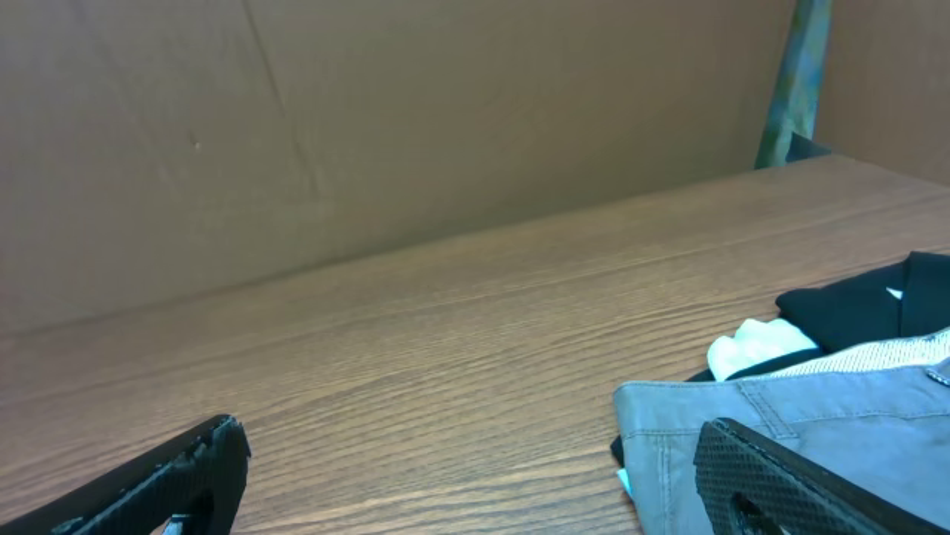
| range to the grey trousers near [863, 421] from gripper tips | 26.5 cm. |
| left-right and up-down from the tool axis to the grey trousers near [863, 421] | 20.7 cm to the right, then 10.9 cm down. |
